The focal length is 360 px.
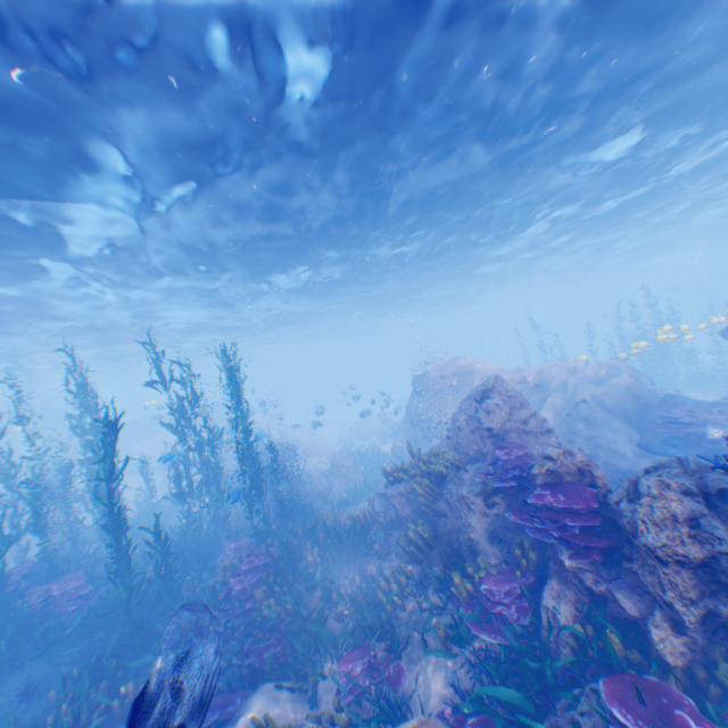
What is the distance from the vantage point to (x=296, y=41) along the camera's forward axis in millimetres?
7707

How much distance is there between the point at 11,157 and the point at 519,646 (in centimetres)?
1534

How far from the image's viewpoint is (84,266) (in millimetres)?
15859

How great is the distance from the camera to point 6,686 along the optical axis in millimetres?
8008

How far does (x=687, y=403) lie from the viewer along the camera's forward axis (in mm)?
13172

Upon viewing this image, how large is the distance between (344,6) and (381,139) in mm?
4389

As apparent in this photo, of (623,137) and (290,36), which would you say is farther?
(623,137)

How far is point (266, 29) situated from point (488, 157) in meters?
9.43

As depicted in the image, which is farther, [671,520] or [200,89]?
[200,89]

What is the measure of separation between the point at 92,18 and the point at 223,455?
2758cm

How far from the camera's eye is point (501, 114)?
11477 mm

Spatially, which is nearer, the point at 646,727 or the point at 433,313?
the point at 646,727

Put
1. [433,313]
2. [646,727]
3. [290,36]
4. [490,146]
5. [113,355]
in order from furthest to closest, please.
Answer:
[433,313] > [113,355] > [490,146] > [290,36] > [646,727]

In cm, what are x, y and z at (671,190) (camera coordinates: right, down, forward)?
(1843, -1039, 2180)

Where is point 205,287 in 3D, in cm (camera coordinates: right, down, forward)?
(-943, -456, 2164)

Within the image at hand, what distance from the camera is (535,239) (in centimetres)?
2606

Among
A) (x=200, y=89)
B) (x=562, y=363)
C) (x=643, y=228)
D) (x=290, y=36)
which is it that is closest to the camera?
(x=290, y=36)

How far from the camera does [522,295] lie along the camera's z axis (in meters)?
53.2

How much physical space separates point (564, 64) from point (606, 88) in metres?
2.48

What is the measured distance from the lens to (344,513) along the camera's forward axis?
13.1 metres

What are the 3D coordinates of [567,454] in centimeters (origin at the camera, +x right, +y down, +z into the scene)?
(357, 159, 640)

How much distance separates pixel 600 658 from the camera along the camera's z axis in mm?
5188

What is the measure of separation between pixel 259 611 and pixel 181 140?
12330 mm
